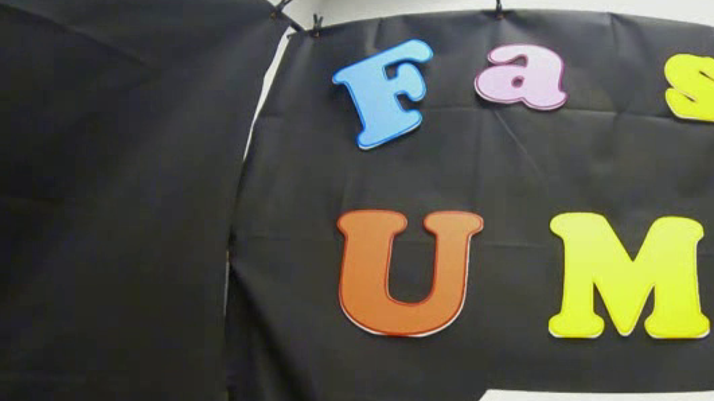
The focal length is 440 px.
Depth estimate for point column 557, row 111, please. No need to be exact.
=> 91 cm.
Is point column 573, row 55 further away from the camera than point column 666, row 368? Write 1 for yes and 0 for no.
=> 1
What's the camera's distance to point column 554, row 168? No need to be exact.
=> 85 cm.
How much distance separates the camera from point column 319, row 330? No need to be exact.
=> 90 cm.
